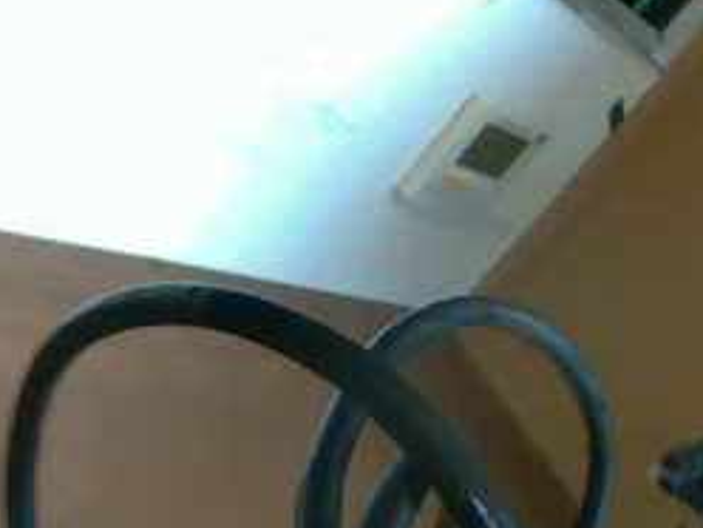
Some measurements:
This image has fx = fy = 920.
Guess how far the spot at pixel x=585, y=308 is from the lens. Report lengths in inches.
40.7 inches, roughly.
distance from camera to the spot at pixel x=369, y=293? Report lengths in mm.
1036 millimeters.
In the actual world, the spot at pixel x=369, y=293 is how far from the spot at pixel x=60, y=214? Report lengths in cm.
About 39.6 centimeters apart.
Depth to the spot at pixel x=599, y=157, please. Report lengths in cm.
Roughly 105.6 centimeters from the viewpoint.
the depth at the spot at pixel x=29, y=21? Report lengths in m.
About 0.614 meters from the camera.
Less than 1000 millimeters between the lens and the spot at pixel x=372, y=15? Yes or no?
yes
